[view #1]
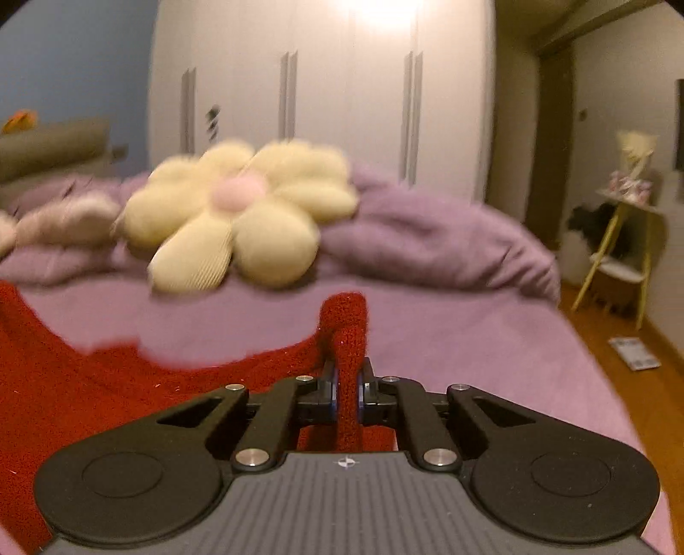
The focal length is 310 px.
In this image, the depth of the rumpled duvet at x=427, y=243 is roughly 0.57 m.
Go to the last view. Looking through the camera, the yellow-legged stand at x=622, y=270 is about 1.35 m away.
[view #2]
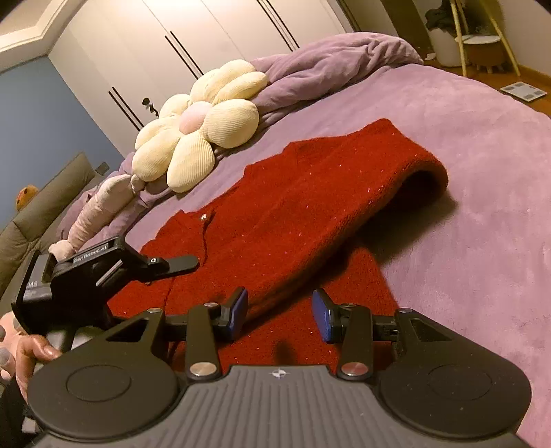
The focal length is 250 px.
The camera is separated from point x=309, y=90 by 0.62 m.
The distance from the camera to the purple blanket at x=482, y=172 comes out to 0.18 m.
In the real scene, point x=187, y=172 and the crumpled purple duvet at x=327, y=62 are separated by 0.50 m, point to point.
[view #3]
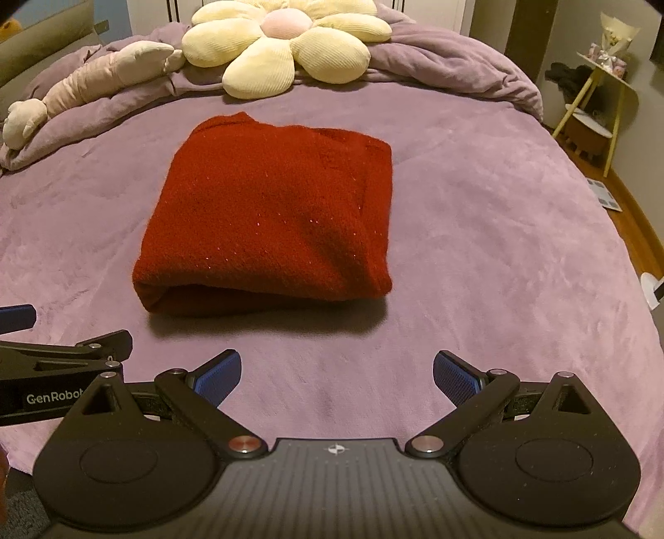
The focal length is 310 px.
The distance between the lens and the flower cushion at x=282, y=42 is 0.59 m.
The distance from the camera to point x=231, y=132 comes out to 0.32 m.
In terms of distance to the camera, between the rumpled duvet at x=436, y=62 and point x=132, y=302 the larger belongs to the rumpled duvet at x=436, y=62.
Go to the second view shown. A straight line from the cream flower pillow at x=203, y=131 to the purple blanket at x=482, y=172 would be 0.73 m long.
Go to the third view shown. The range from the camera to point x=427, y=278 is 0.29 m.
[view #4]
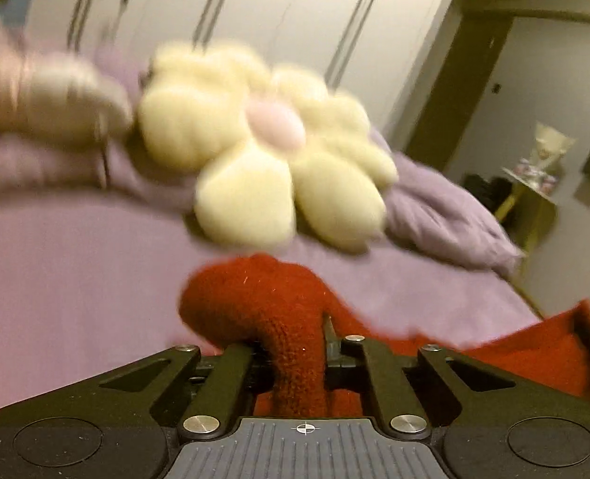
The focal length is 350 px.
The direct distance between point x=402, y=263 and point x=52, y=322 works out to 0.61 m.
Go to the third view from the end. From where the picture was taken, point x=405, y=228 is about 0.19 m away.
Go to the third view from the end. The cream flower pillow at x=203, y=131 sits 0.72 m from the camera.
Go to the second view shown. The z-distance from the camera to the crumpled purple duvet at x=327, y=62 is 0.57 m.
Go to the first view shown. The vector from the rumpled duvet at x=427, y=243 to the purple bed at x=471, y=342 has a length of 0.22 m.
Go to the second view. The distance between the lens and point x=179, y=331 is 0.09 m.
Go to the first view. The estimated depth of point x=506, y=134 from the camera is 3.05 m.
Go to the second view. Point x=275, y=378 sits 0.05 m from the camera.
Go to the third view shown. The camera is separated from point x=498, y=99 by 0.62 m.
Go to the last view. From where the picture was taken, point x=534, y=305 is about 1.94 m away.
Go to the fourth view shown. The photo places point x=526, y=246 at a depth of 2.03 m.
